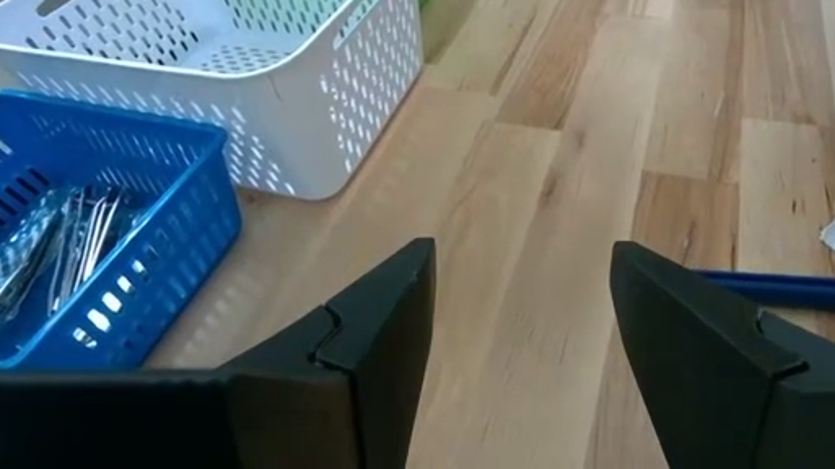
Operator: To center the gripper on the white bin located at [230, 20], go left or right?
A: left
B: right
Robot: A
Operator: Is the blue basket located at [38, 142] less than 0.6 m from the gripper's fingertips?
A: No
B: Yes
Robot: B
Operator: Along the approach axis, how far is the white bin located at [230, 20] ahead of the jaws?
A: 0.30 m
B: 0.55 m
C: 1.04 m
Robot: A
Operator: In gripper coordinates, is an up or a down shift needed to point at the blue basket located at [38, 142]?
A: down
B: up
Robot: A
